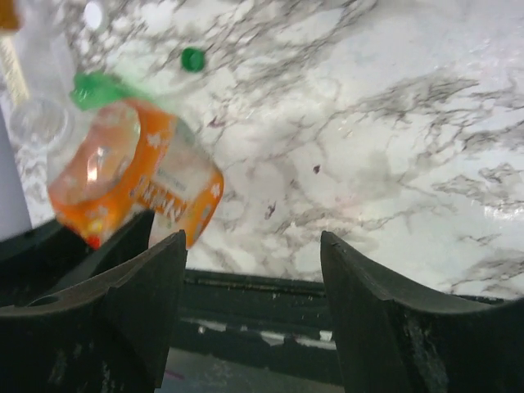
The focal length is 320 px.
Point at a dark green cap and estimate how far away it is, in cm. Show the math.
Location: (193, 57)
Endpoints: (181, 59), (205, 59)
Size in the image = 205 - 181 = 24 px
Actual size ~ 3.1 cm
Depth = focal length * actual size / size in the image = 320 * 3.1 / 24 = 41.3 cm
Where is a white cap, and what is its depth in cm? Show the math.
Location: (95, 20)
Endpoints: (83, 16), (107, 16)
Size in the image = 107 - 83 = 24 px
Actual size ~ 3.4 cm
Depth = focal length * actual size / size in the image = 320 * 3.4 / 24 = 45.3 cm
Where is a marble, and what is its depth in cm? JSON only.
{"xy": [363, 120], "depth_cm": 33.5}
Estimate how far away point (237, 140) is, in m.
0.410
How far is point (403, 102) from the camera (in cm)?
31.5
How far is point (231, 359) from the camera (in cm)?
49.7
